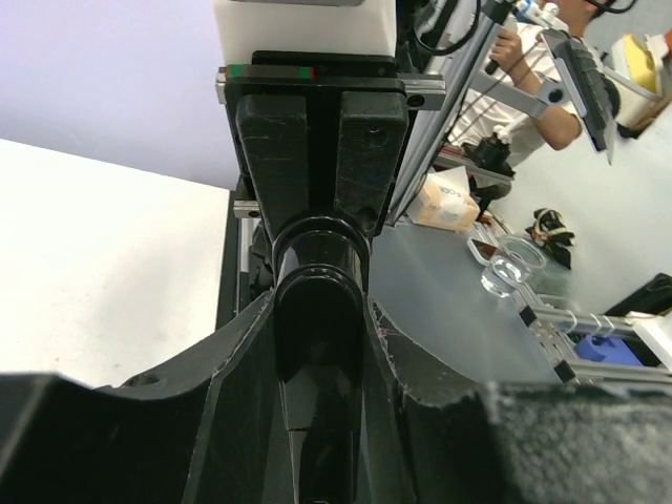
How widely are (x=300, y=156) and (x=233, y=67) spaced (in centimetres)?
3.6

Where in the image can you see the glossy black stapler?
[320,362]

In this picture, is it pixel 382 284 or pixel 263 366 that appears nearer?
pixel 263 366

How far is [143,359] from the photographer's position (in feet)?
1.407

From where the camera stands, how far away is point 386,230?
2.639 ft

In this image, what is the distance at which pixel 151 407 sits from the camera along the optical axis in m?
0.032

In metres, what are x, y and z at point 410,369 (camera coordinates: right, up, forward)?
(0.015, -0.022, 0.080)

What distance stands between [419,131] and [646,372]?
606 mm

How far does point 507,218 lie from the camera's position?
2906 mm

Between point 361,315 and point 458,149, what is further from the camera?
point 458,149

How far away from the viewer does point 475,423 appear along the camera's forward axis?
0.032 m

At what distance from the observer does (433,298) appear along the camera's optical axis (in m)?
0.689

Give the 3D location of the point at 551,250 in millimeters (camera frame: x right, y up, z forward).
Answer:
(1297, 37, 2442)

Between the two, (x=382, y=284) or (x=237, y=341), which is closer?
(x=237, y=341)

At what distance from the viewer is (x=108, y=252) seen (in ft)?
1.706

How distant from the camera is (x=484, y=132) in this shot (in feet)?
4.662

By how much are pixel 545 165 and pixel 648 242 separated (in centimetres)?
82.1

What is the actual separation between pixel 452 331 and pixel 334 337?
22.79 inches
